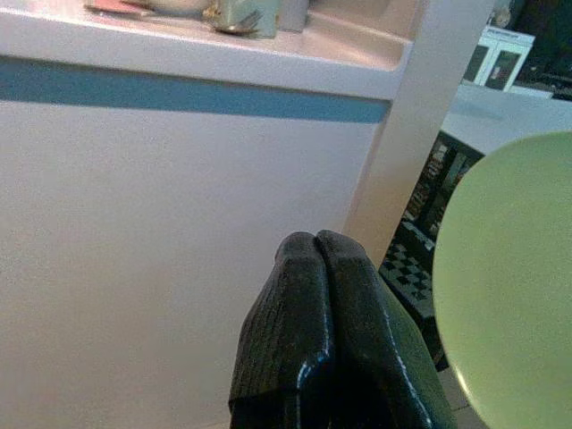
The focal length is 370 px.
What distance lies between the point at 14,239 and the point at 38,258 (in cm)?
3.6

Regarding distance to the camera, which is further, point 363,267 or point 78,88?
point 78,88

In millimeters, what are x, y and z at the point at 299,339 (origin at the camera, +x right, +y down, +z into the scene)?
(2, 20, 59)

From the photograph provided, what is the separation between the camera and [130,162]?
41.0 cm

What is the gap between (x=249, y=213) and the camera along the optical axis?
51.0 cm

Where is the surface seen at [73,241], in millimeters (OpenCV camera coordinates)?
(-263, 31, 443)

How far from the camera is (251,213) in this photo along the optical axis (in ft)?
1.674

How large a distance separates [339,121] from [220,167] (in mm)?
163

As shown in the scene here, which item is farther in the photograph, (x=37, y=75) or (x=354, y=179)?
(x=354, y=179)

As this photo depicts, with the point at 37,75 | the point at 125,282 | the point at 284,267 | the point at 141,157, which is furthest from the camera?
the point at 125,282

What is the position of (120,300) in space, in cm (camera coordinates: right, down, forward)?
(-24.3, 12.1, 52.2)

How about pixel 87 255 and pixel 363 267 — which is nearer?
pixel 363 267

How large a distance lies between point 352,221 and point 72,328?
1.457ft

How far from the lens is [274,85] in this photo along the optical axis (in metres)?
0.400

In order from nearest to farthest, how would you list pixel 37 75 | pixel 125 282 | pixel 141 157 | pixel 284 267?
pixel 284 267 < pixel 37 75 < pixel 141 157 < pixel 125 282

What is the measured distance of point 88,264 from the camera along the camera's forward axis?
470 mm

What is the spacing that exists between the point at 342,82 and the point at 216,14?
0.200m

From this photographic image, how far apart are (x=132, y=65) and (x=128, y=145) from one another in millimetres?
91

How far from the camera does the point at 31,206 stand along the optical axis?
0.402 meters

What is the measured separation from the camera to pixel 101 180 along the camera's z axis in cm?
41.1

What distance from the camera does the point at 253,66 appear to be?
0.382m

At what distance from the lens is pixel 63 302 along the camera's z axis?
490 millimetres

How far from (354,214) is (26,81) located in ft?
1.439
